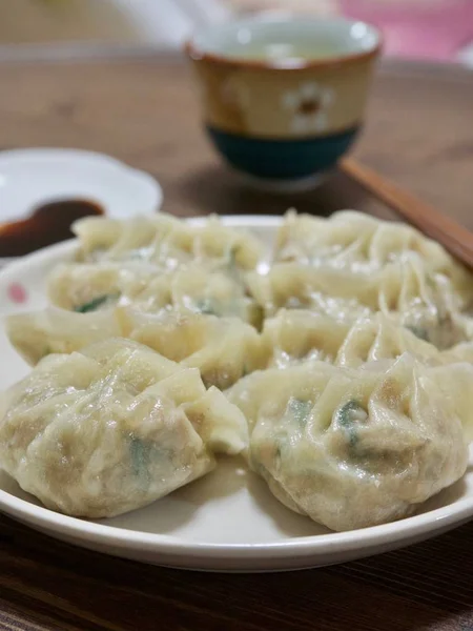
| farther from lens, the ceramic tea cup at [285, 93] or the steamed dumpling at [151, 330] | The ceramic tea cup |
| nearest to cam (the spot at [98, 302]|the spot at [170, 136]) | The spot at [98, 302] |
| the spot at [329, 43] depth (from camera) | 51.9 cm |
